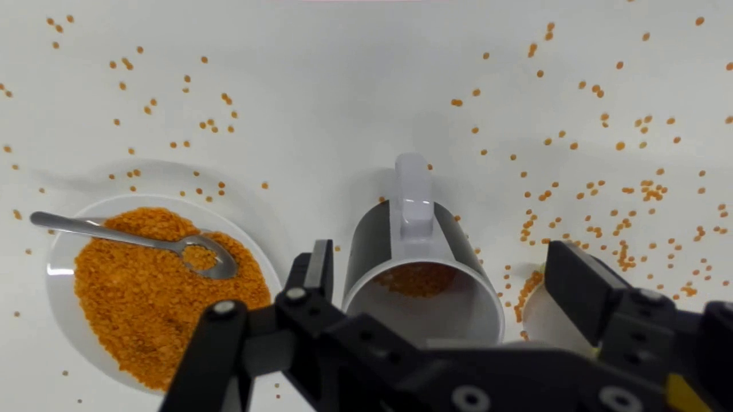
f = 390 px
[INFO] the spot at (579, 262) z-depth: 0.137 metres
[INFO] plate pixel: (66, 308)
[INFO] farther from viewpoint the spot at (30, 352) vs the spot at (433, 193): the spot at (30, 352)
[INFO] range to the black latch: not in frame
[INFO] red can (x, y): not found
